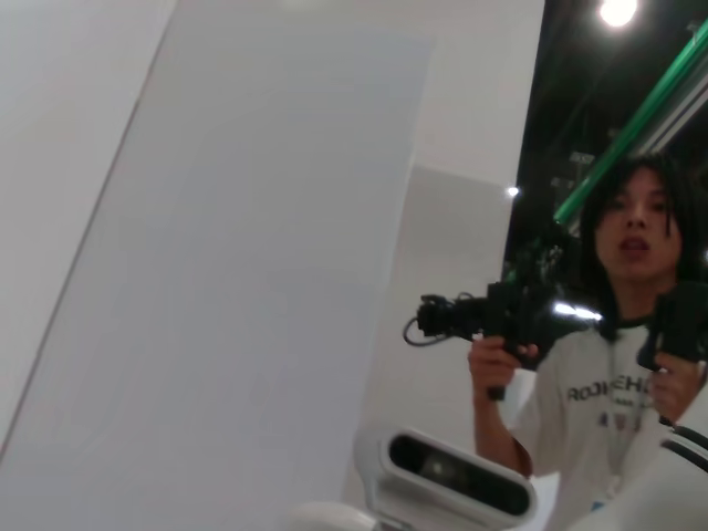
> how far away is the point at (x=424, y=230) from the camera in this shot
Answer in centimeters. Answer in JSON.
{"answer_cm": 199.9}
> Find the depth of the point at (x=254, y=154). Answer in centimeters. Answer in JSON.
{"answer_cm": 92.9}
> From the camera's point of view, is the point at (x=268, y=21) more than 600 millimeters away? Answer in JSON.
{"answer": true}
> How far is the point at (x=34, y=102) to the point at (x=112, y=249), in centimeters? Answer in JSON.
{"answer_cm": 22.5}
